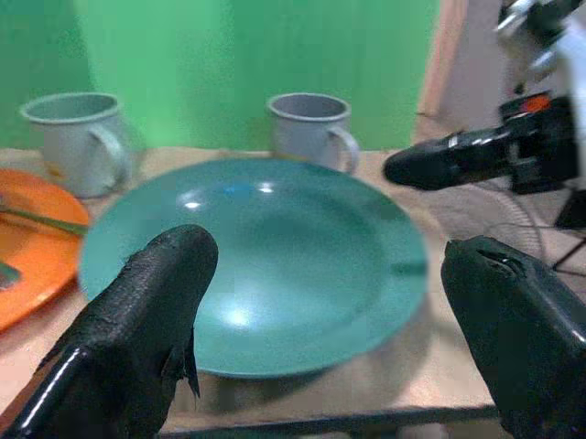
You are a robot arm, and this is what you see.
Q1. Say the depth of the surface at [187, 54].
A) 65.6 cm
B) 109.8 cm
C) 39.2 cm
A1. C

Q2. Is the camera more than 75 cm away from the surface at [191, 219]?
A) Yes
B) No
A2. B

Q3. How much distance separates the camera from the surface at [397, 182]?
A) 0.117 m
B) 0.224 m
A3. B

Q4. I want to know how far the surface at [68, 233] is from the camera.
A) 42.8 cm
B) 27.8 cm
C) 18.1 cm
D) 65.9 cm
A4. B

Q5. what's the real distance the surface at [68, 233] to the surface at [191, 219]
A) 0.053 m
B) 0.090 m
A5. B

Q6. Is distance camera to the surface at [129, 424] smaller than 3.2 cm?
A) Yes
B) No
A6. B

